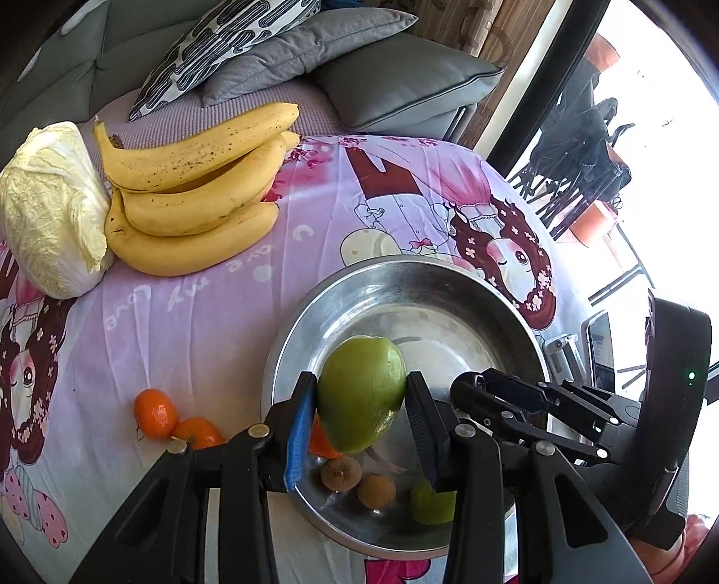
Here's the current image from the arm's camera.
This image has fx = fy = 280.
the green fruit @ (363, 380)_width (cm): 3.6
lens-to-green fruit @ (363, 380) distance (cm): 10.7
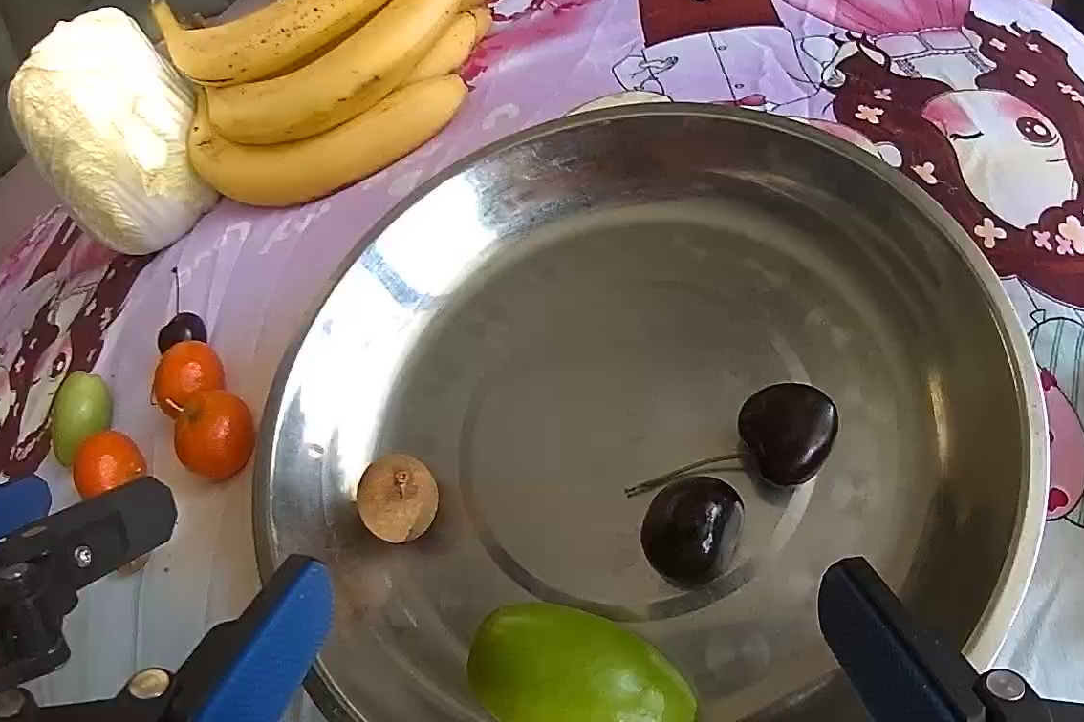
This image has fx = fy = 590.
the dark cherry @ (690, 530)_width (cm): 2.3
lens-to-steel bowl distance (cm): 20.5
